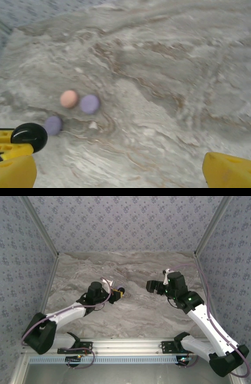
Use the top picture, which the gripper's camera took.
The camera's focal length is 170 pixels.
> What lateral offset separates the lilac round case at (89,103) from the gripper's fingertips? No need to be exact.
7cm to the left
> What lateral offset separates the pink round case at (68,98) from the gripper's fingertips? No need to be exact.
12cm to the left
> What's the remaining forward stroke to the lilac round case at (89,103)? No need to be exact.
About 29cm
